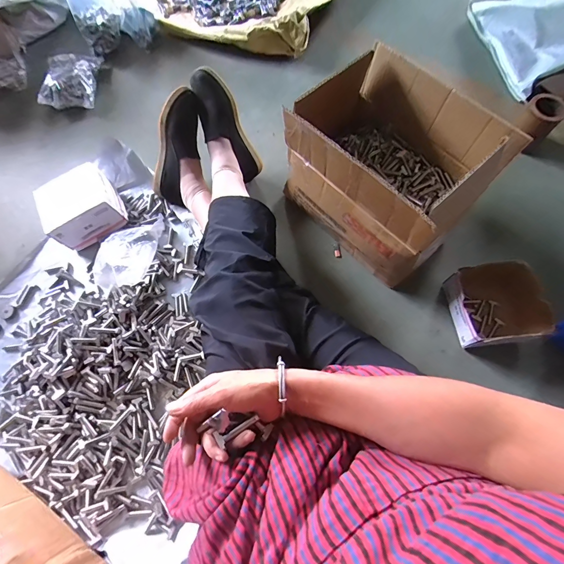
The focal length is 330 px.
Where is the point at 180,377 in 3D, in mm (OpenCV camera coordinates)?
(-203, 192, 653)

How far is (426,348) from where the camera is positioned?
0.67 m

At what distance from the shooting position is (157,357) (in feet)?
2.15

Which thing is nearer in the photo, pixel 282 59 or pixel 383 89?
pixel 383 89

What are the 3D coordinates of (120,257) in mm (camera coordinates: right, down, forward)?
(-308, -47, 623)

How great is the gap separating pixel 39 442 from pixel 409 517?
66.5 cm

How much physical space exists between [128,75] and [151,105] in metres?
0.15

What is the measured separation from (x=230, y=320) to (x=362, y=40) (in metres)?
0.91

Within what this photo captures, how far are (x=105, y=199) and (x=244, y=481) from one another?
0.65m

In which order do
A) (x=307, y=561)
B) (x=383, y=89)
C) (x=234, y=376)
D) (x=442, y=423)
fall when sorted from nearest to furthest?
(x=307, y=561)
(x=442, y=423)
(x=234, y=376)
(x=383, y=89)

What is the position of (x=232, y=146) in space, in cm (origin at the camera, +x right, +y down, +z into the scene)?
(-10.9, -29.8, 71.7)

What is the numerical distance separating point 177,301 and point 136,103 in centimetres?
61.9

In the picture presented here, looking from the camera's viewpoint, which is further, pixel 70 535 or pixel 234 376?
pixel 70 535

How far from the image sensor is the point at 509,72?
854mm

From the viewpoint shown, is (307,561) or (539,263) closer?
(307,561)

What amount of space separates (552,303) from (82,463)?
94.0cm

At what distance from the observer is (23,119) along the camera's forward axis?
956 millimetres

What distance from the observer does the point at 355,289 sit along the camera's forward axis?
721mm

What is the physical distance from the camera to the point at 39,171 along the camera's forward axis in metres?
0.89

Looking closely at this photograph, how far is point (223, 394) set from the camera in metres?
0.33

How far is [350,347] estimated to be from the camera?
45.8 cm

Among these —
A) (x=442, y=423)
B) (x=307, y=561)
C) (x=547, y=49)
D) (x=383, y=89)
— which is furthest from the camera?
(x=547, y=49)

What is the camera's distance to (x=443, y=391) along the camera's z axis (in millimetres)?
306
